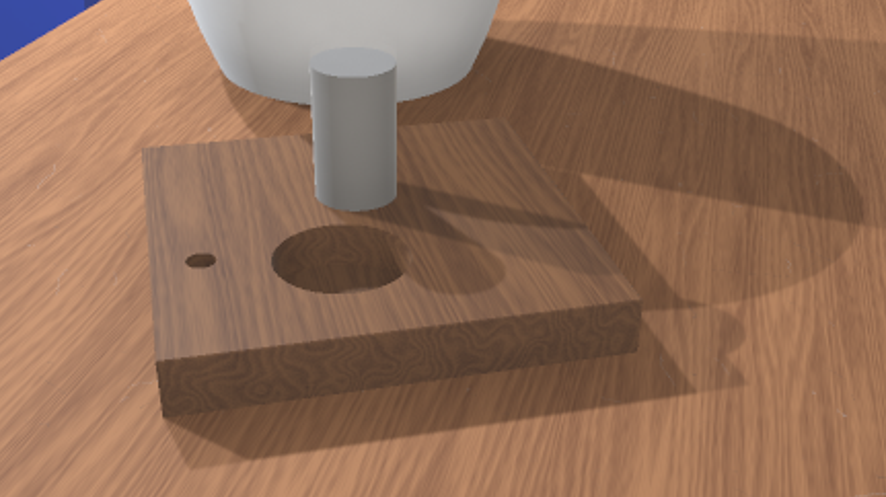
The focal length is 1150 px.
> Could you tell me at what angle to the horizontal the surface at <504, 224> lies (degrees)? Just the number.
0
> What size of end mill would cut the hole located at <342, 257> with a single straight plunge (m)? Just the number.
0.050
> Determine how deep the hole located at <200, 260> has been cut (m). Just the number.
0.004
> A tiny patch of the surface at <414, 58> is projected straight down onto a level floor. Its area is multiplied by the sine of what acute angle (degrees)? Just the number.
18
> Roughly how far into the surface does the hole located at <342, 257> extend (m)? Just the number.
0.017
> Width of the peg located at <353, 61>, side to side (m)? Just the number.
0.032
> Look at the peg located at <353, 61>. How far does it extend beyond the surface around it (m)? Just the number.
0.054
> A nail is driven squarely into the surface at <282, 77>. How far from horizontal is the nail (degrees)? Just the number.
22
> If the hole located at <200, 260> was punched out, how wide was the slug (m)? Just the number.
0.011
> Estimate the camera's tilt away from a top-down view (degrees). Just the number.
61
